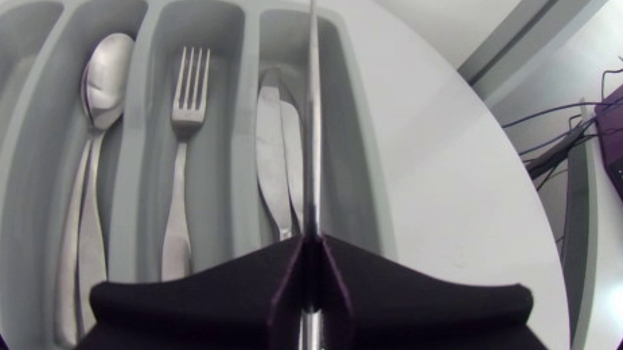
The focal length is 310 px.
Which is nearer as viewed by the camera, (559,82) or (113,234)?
(113,234)

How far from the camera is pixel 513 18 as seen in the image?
272 mm

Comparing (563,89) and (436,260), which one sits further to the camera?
(563,89)

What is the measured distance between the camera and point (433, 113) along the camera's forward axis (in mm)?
280

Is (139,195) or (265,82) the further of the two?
(265,82)

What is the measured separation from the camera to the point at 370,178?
15.5 centimetres

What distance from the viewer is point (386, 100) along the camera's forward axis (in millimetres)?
264

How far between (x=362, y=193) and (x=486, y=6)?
56.7cm

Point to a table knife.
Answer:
(312,82)

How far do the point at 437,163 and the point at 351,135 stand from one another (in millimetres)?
117

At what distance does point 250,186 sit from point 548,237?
0.33 metres

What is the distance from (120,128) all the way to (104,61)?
0.05 metres

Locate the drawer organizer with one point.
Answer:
(26, 28)

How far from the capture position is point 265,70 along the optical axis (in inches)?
8.89

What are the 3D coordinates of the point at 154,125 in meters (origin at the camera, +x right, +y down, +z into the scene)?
(-0.098, -0.030, 0.172)

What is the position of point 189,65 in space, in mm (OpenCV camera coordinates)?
(-86, -76, 193)

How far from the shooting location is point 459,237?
22.5cm

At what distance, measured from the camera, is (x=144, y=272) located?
5.34 inches

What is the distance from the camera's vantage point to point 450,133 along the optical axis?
0.903 feet
